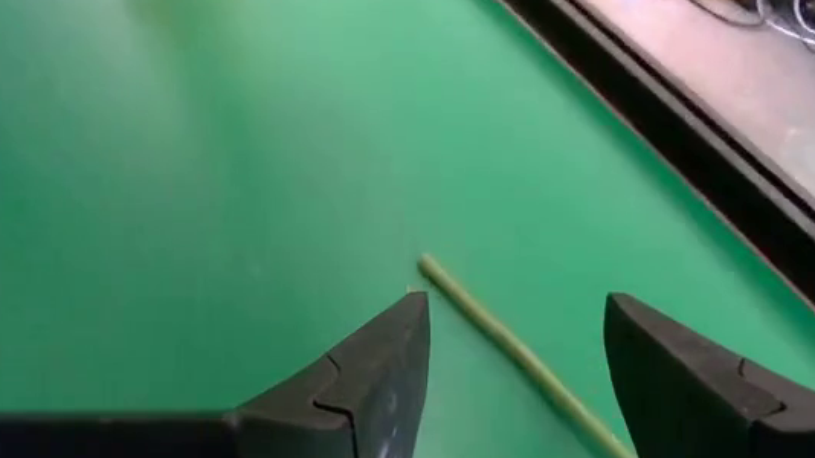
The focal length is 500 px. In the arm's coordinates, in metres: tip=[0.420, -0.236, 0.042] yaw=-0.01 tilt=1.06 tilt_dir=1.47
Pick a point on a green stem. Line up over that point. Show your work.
Green stem: pixel (519, 351)
Spot straight below the gripper: (485, 389)
Gap right in the picture ≈ 0.010 m
Gap up in the picture ≈ 0.011 m
Picture right, in the arm's axes = (cos(yaw), sin(yaw)) = (cos(-0.01), sin(-0.01)) = (1.000, -0.010)
Picture up, in the arm's axes = (-sin(yaw), cos(yaw)) = (0.010, 1.000)
Move = gap right × picture right + gap up × picture up = 0.010 × (1.000, -0.010) + 0.011 × (0.010, 1.000) = (0.010, 0.011) m
Target = tip + move = (0.420, -0.236) + (0.010, 0.011) = (0.430, -0.225) m
Length of the move = √(0.010² + 0.011²) = 0.015 m
Lined up already (within 0.02 m)? 0.015 < 0.02, so yes
